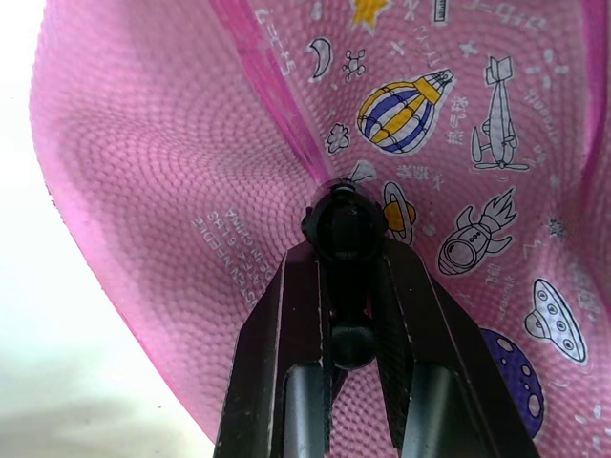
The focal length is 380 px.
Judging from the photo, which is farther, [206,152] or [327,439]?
[206,152]

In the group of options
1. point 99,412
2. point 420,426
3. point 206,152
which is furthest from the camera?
point 99,412

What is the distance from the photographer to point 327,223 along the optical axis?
8.2 cm

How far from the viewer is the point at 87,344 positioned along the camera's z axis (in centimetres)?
12.2

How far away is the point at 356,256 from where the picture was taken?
3.28 inches

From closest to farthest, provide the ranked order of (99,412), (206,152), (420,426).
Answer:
(420,426) < (206,152) < (99,412)

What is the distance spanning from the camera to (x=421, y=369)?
2.30 inches

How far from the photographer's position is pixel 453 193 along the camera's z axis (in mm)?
89

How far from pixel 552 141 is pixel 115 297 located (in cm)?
10.5

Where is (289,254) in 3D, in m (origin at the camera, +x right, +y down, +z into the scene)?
(-0.004, 0.006, 0.081)

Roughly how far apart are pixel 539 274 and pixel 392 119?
0.161 feet

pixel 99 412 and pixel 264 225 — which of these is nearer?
pixel 264 225

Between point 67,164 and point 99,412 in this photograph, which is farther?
point 99,412

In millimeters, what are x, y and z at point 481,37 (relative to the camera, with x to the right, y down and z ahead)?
(34, -37, 72)

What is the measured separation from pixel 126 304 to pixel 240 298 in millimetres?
28

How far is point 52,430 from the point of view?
131mm

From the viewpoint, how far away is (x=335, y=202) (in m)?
0.081

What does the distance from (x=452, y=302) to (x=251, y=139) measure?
5.3 cm

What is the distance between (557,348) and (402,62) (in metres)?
0.071

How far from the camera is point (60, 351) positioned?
0.122 m

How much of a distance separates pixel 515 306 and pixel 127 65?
0.321 ft

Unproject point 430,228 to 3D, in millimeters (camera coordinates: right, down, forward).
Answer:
(31, 1, 93)

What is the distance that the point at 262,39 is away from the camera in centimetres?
6.7
